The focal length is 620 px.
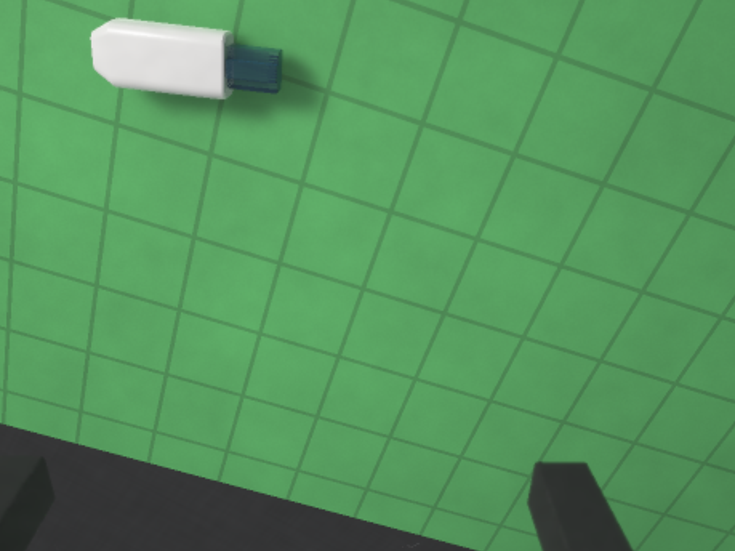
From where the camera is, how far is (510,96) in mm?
190

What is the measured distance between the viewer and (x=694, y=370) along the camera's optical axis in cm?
23.1

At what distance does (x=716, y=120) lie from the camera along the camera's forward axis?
0.190 meters

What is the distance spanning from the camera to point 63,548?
0.962 ft

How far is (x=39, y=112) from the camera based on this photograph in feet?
0.653

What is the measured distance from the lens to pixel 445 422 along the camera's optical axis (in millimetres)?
247

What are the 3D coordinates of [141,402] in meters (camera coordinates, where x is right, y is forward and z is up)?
(-0.091, 0.251, -0.051)

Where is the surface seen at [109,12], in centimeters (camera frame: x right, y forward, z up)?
(-7.6, 18.5, 7.8)

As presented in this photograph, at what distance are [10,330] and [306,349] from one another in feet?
0.374

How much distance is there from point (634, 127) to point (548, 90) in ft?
0.097

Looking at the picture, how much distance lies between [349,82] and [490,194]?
58 millimetres

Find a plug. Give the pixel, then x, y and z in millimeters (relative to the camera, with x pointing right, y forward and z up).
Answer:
(181, 60), at (-53, 177, 61)

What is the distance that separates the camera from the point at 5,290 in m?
0.230

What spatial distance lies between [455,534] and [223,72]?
0.701 ft

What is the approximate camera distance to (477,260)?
0.705 ft
